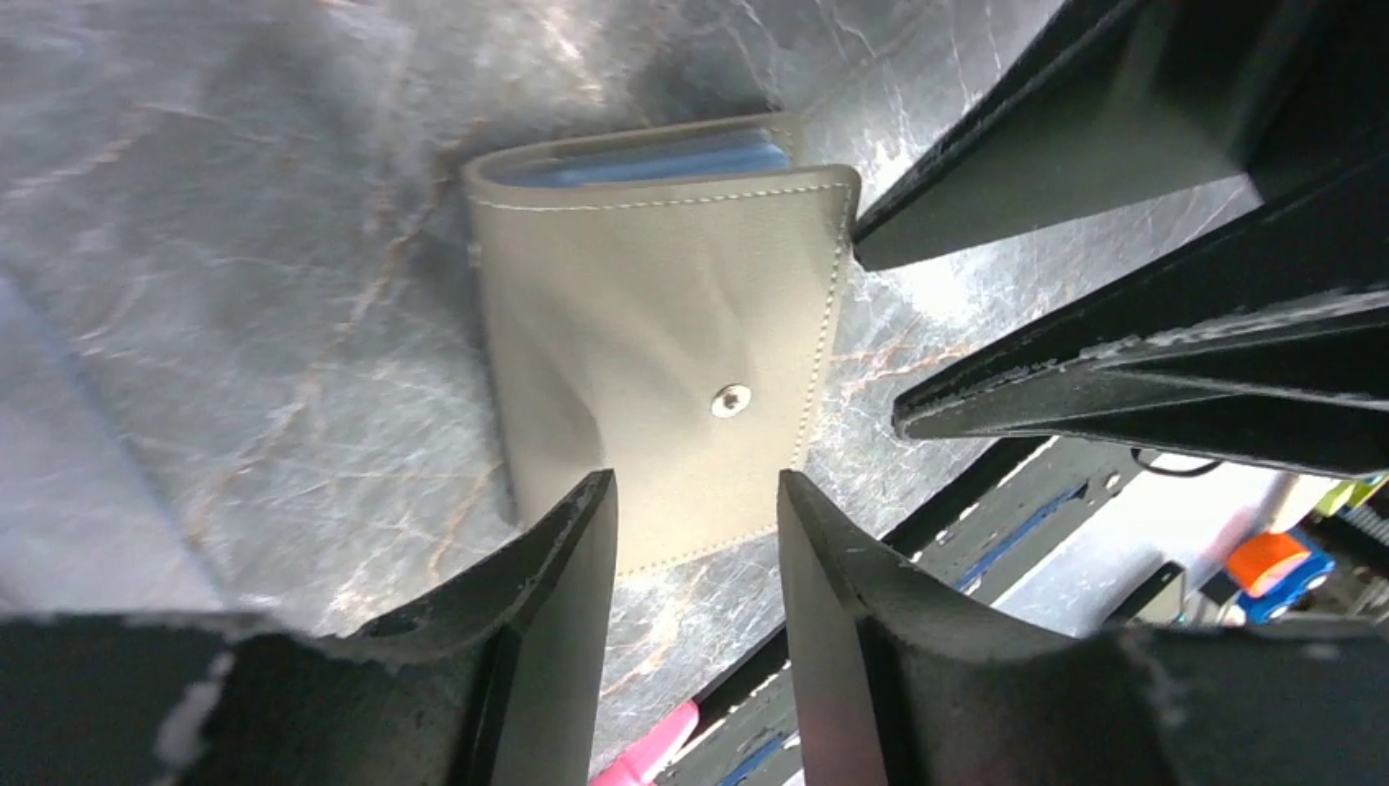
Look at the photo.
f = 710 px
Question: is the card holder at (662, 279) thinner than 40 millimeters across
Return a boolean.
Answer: false

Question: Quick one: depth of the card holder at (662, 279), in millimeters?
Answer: 135 millimeters

